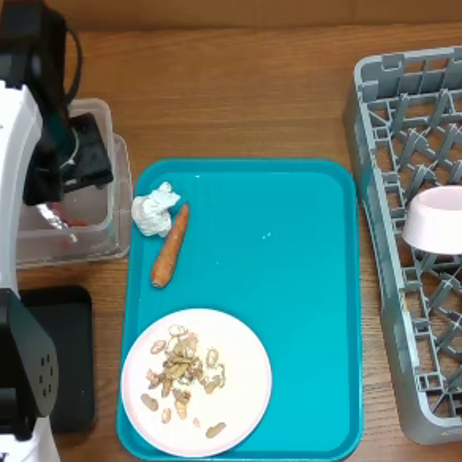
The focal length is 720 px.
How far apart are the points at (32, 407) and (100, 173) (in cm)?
31.6
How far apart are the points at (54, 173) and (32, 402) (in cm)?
28.8
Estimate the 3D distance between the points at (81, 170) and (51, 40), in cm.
13.1
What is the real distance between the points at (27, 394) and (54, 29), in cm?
35.4
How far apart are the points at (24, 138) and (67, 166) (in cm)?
16.3
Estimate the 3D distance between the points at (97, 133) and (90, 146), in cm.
1.5
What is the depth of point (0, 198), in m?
0.516
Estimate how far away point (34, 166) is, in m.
0.711
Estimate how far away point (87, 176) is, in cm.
74.3
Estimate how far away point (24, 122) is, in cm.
55.6
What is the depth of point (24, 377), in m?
0.497
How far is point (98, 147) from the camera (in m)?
0.745
